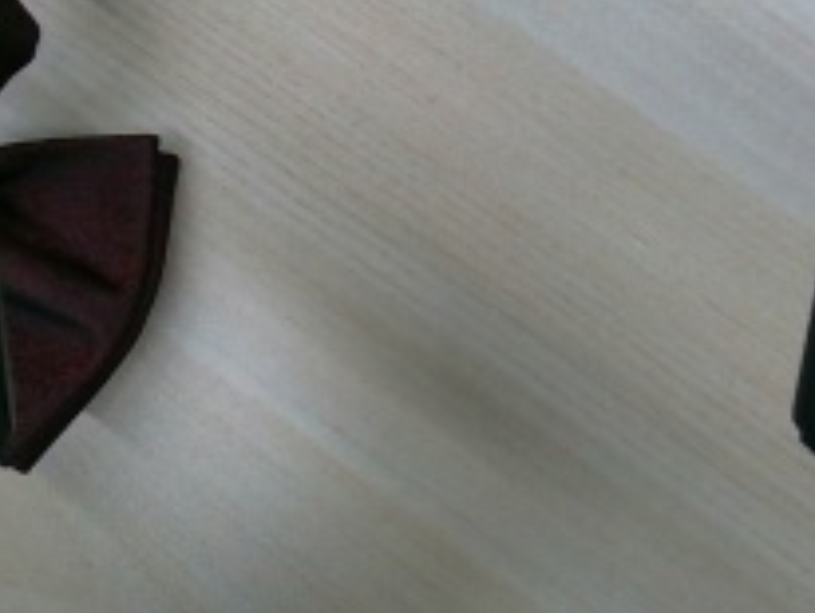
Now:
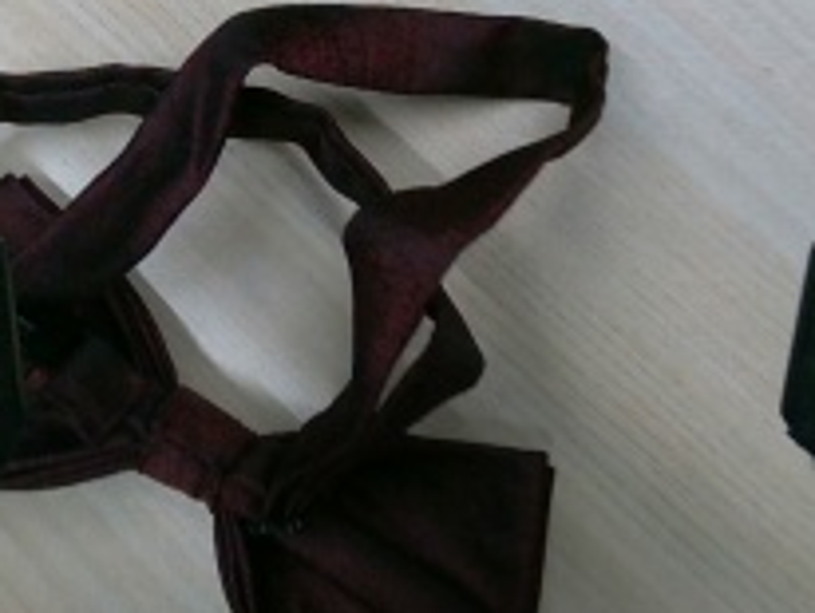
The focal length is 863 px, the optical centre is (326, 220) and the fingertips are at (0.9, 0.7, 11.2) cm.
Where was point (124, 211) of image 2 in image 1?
out of view
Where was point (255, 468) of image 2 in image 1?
out of view
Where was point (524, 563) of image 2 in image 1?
[139, 236]
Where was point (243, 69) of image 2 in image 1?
out of view
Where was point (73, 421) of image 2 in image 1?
out of view
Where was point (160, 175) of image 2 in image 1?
out of view
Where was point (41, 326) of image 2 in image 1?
out of view
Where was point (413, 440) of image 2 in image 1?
[30, 142]
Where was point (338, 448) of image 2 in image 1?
out of view
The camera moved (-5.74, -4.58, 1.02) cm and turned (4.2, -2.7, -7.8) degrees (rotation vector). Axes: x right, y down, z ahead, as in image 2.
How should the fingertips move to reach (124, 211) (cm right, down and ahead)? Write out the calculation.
Match in image 1: out of view, so can't triangulate
Depth ≈ 13.4 cm
Right of the camera = (x − centre x) × depth / focal length = (124 − 326) × 13.4 / 863 = -3.1 cm
Down from the camera = (y − centre y) × depth / focal length = (211 − 220) × 13.4 / 863 = -0.1 cm
Offset = (right, down, depth) − fingertips = (-3.1, -0.1, 13.4) − (0.9, 0.7, 11.2) = (-4.0, -0.8, 2.2) cm
Between the fingers? no
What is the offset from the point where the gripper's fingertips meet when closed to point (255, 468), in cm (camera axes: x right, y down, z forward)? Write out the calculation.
Match in image 1: out of view, so can't triangulate
Depth ≈ 13.6 cm
Right of the camera = (x − centre x) × depth / focal length = (255 − 326) × 13.6 / 863 = -1.1 cm
Down from the camera = (y − centre y) × depth / focal length = (468 − 220) × 13.6 / 863 = 3.9 cm
Offset = (right, down, depth) − fingertips = (-1.1, 3.9, 13.6) − (0.9, 0.7, 11.2) = (-2.0, 3.2, 2.4) cm
Between the fingers? no
